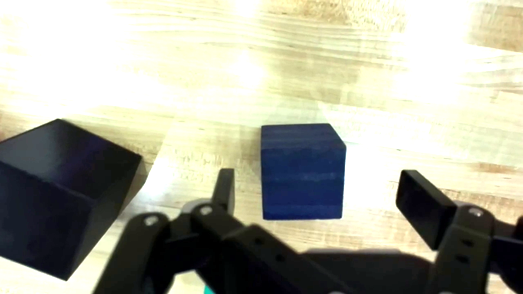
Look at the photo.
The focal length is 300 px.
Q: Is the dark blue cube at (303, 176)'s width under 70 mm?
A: yes
